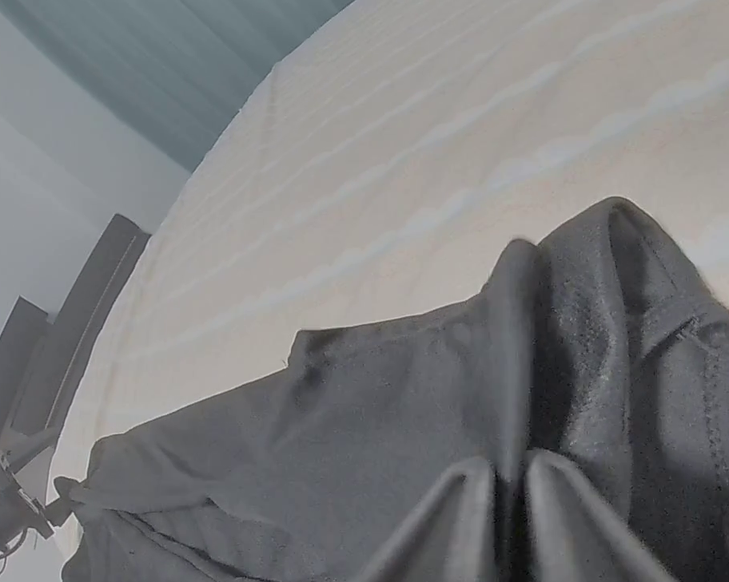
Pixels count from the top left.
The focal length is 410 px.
Estimate how far from the lens point (374, 222) is. Write numbers in words. Twenty-six centimetres
Distance of point (324, 86) from the lens? Write numbers in words. Fifty-nine centimetres
Need depth of point (145, 397) from the camera. Write numbers in words. Forty-five centimetres
Which one's nearer, point (606, 124) or point (129, 366)? Point (606, 124)
Quick one: point (262, 59) or point (217, 376), which is farther out from the camera? Point (262, 59)
Could you work out the distance between point (324, 86) and point (262, 59)? Write numbers in words. One hundred thirty-three centimetres
